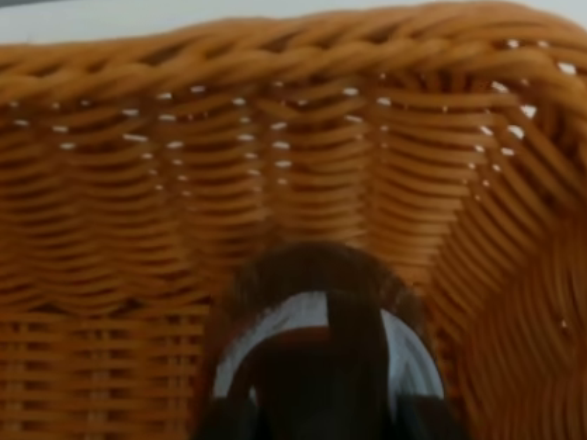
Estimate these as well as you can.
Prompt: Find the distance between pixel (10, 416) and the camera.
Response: approx. 22.8 cm

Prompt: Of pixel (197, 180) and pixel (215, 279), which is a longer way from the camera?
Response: pixel (215, 279)

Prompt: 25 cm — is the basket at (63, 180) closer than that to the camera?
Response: yes

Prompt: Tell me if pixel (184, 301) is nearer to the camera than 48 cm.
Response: yes

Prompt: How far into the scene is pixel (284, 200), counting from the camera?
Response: approx. 19.2 cm

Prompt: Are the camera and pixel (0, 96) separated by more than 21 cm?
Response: no

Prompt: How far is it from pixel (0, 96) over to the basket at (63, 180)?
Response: approx. 2.7 cm

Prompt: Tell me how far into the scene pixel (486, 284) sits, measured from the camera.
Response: approx. 18.9 cm

